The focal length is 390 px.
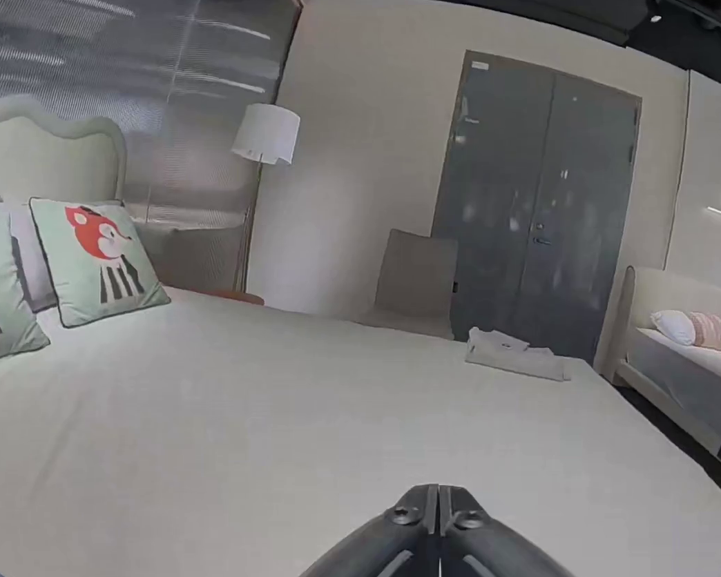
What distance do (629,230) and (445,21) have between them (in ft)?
7.20

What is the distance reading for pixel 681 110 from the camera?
89.52 inches

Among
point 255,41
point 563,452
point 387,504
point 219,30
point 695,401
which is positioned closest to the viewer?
point 387,504

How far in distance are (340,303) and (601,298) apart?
2.01 meters

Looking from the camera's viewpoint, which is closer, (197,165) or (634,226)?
(197,165)

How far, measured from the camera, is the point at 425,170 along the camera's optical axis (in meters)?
2.75

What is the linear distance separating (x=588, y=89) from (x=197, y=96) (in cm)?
271.8

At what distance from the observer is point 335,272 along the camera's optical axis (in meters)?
2.92

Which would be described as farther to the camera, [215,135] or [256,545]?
[215,135]

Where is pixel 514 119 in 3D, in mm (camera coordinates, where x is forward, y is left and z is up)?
(2587, -1075, 1277)

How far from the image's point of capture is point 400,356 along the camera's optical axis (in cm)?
103.3

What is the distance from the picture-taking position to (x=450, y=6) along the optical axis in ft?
8.40

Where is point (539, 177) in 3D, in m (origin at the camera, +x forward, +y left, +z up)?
(2.605, -1.278, 0.842)

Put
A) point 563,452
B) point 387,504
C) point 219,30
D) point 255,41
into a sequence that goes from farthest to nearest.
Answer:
point 255,41 → point 219,30 → point 563,452 → point 387,504

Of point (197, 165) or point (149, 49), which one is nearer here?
point (149, 49)

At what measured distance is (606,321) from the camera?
2623mm

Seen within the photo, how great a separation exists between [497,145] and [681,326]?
1.84 m

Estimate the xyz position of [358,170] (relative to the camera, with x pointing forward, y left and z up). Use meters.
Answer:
(2.822, 0.039, 0.859)

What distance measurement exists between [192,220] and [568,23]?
304.1 cm

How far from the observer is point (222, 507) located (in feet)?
1.29

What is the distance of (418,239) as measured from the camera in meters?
2.02

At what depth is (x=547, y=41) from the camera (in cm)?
244.9

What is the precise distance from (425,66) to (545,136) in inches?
41.25
